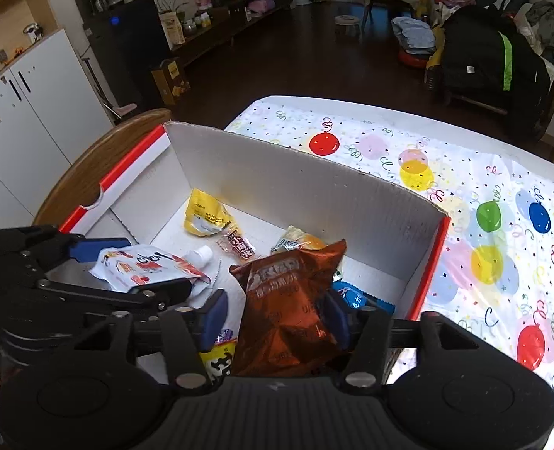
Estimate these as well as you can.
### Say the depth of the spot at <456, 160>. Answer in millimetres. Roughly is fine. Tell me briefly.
Maybe 327 millimetres.

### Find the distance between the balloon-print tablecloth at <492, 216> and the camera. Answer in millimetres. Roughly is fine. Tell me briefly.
272 millimetres, roughly.

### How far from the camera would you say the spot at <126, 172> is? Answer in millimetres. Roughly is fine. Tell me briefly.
Close to 249 millimetres.

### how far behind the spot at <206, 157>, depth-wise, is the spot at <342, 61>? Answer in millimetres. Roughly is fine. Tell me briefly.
Roughly 1730 millimetres.

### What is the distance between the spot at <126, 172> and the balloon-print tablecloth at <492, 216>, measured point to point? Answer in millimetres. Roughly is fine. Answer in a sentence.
My estimate is 401 millimetres.

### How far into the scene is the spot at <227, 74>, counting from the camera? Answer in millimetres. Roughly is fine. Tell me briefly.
Roughly 2106 millimetres from the viewpoint.

